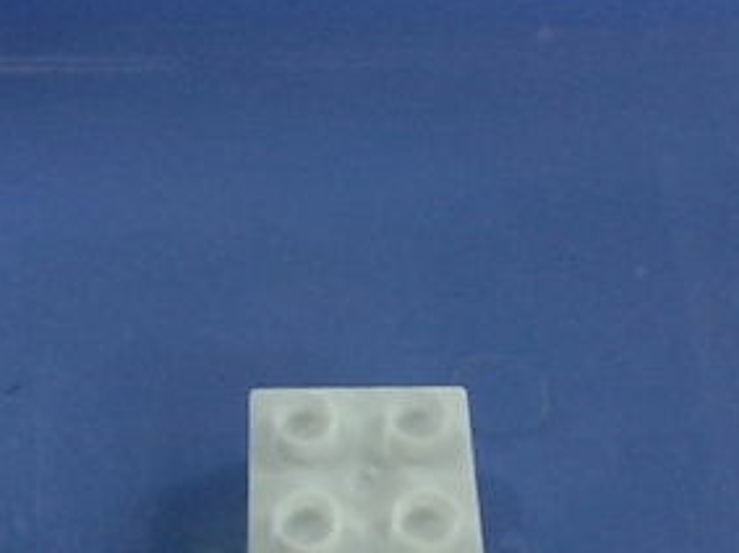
If I'm looking through this camera, how far away is pixel (528,298) in cm? Roughly is fine.

21 cm.

In terms of depth, which comes first from the camera: pixel (178,549) or pixel (340,228)?

Pixel (178,549).

Give the 3D distance separating pixel (528,298) and pixel (340,491). I need it in cm. Roughly is fine.

6 cm.

Say which is nearer to the lens: pixel (581,267) or pixel (340,491).

Pixel (340,491).

